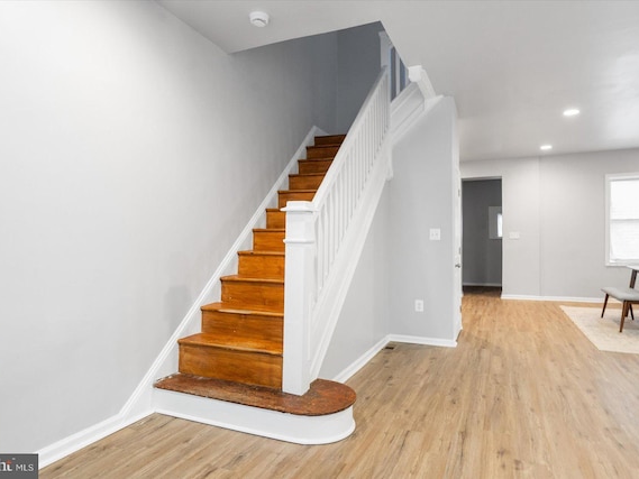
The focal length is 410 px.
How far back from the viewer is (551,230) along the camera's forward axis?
22.4 feet

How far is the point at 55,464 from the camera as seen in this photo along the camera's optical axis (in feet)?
6.06

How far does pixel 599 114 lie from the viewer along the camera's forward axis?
15.3 feet

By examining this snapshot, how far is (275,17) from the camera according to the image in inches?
104

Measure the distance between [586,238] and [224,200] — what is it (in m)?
6.14

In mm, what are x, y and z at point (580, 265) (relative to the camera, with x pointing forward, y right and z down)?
(6650, 4219, 419)

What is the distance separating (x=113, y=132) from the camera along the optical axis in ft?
7.28

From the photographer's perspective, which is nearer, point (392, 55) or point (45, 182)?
point (45, 182)

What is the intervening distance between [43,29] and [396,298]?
3501 mm

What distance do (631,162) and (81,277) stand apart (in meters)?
7.58

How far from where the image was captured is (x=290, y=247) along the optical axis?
2.30 metres

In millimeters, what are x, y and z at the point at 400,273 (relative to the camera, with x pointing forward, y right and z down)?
(4225, 831, 347)

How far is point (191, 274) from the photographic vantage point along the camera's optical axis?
2.79 m

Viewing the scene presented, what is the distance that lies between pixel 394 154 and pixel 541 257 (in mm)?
4119

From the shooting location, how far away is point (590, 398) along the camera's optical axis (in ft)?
8.77

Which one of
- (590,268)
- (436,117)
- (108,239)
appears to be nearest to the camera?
(108,239)

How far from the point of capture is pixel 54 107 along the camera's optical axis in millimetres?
1924

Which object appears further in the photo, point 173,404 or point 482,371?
point 482,371

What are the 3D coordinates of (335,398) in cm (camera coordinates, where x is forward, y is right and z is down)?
(221, 8, 86)

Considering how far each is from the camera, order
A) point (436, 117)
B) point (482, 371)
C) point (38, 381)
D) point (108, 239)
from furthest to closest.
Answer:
point (436, 117), point (482, 371), point (108, 239), point (38, 381)

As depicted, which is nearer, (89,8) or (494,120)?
(89,8)

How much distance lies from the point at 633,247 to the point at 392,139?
4.90 metres

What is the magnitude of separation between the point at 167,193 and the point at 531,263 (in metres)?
6.31
